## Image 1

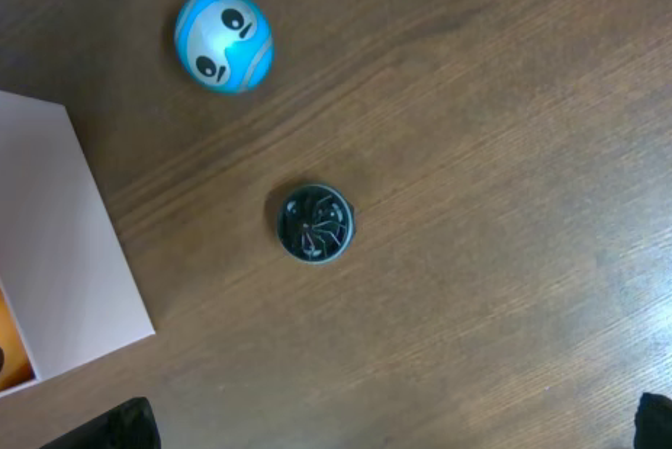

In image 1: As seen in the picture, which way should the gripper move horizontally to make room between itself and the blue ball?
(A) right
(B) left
A
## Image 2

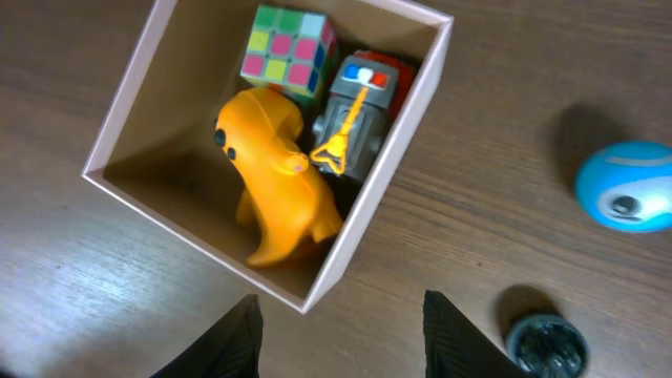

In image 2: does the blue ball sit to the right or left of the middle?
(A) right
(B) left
A
